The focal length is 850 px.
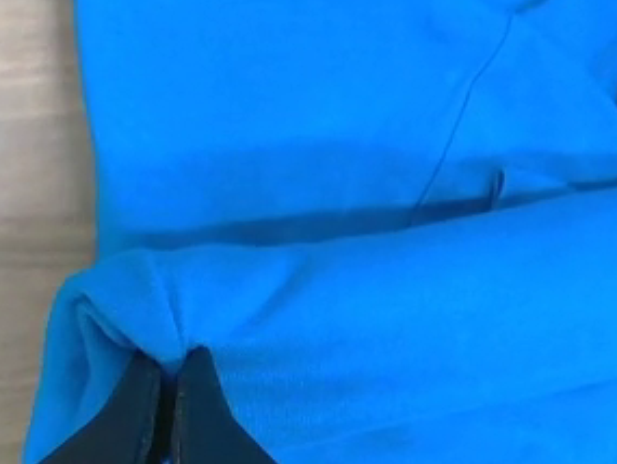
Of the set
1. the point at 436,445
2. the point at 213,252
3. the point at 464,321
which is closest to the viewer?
the point at 213,252

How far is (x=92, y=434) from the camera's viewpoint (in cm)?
9.9

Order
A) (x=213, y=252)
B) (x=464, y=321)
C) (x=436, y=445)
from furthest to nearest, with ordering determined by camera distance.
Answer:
(x=436, y=445) > (x=464, y=321) > (x=213, y=252)

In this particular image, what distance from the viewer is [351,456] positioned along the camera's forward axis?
0.217 metres

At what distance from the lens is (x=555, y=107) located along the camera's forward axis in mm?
222

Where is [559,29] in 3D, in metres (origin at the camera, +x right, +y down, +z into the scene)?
(0.062, -0.050, 0.221)

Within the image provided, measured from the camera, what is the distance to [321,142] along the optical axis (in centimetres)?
20.6

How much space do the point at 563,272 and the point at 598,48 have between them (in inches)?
2.34

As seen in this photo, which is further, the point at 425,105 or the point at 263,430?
the point at 425,105

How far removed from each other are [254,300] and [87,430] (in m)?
0.082

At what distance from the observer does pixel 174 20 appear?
189mm

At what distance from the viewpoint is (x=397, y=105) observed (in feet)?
0.690

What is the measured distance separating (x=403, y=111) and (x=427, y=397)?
69 mm

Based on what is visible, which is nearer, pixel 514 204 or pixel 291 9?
pixel 291 9

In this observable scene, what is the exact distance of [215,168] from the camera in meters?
0.198

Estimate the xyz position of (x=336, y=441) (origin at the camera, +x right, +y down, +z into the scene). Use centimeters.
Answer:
(0.7, 5.3, 21.4)

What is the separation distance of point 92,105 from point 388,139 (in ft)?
0.237

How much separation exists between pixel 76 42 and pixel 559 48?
0.119 m

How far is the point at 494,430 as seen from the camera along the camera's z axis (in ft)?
0.748

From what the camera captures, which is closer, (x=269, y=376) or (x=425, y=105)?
(x=269, y=376)

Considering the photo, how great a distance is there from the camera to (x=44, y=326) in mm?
197

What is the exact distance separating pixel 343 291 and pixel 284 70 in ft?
0.176

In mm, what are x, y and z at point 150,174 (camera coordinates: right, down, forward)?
(-36, -13, 192)
